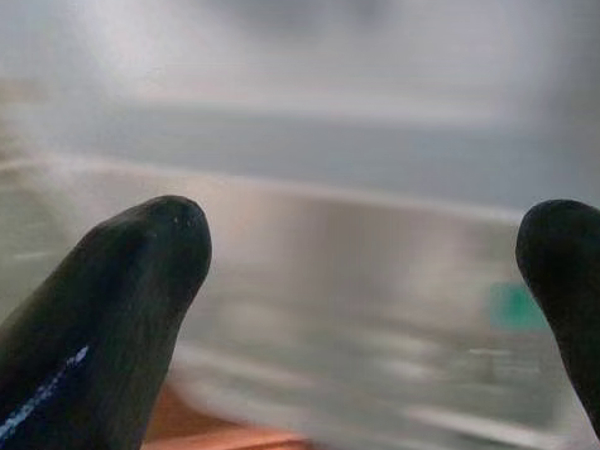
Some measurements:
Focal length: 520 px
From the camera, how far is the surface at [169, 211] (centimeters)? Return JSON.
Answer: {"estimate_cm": 9.1}
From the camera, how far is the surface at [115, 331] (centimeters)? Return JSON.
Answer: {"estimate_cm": 6.6}
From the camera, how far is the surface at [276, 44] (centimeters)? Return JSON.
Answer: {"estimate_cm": 28.2}
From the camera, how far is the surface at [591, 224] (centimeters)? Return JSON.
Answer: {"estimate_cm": 8.2}
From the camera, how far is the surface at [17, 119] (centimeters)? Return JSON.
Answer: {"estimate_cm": 29.0}
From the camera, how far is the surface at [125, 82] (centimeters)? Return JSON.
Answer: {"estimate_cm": 33.0}
